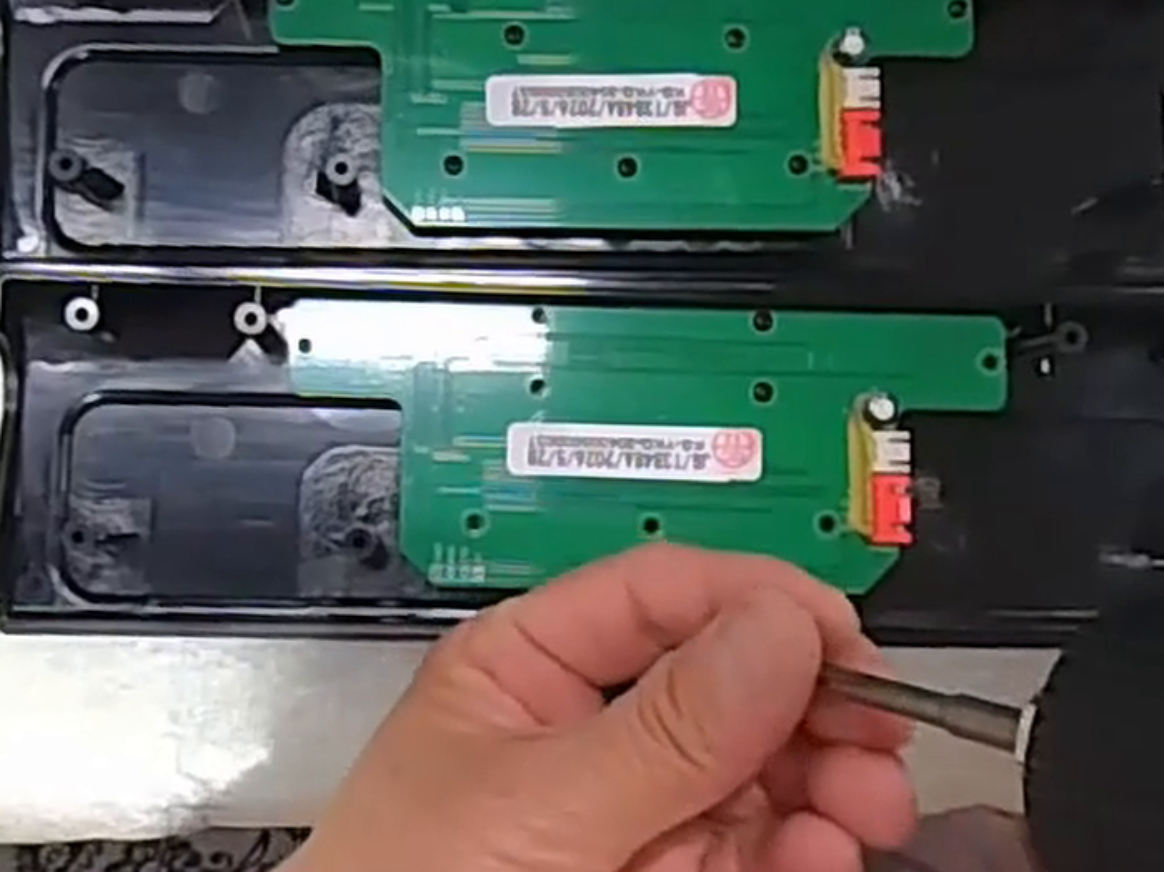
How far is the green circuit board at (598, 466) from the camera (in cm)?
24.9
